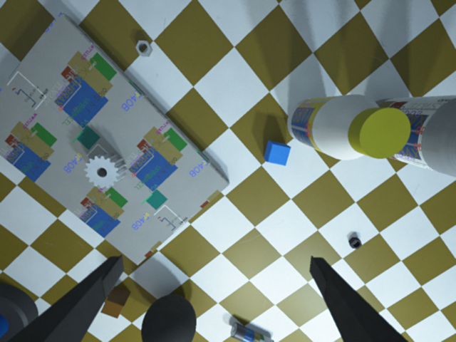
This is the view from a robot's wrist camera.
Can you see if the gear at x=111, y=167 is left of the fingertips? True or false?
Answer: true
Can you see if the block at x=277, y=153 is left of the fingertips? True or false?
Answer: false
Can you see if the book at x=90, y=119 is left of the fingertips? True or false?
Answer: true
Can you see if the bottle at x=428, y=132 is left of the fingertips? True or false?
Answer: false
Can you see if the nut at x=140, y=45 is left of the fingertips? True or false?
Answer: true
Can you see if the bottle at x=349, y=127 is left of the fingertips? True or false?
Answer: false
